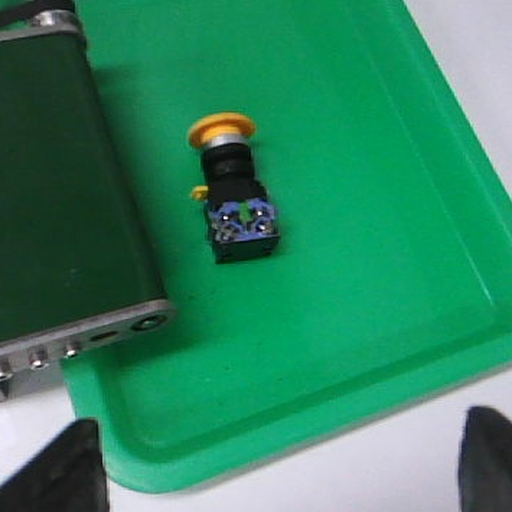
the button left-right offset relative to the gripper: left: 0.03 meters
TCP lateral offset to the green tray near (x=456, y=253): right: 0.10 meters
axial distance tip to the green tray: 0.31 meters
the button forward distance from tips along the tool axis: 0.27 meters
